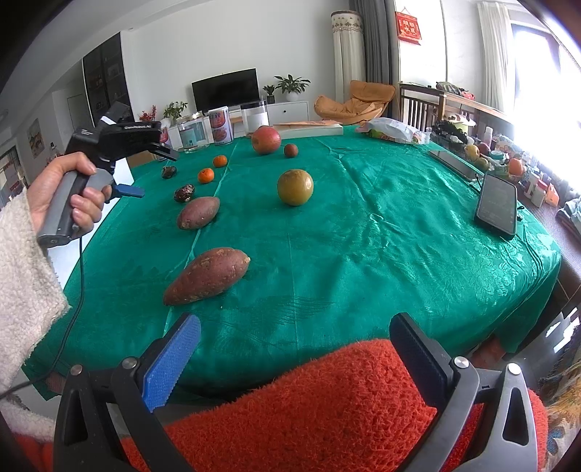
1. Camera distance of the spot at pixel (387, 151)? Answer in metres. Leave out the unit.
0.464
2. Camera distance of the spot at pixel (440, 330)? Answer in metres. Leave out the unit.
0.153
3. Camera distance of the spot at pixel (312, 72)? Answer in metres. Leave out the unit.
2.275
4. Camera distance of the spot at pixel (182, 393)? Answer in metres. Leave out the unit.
0.132
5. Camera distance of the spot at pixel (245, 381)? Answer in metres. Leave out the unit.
0.143
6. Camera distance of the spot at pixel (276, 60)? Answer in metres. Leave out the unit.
2.122
